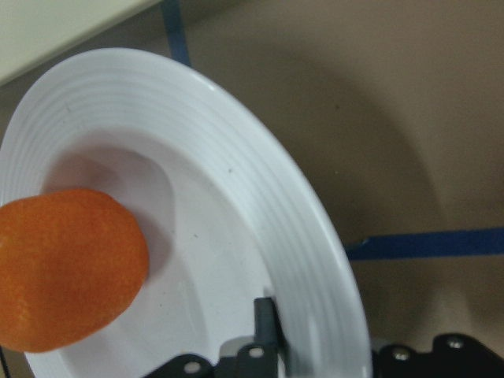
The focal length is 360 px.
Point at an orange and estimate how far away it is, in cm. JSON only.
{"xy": [74, 255], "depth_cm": 15.1}
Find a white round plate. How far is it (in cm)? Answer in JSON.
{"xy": [123, 122], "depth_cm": 14.0}
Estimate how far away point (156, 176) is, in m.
0.160
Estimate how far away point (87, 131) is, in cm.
15.0
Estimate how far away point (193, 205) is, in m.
0.159
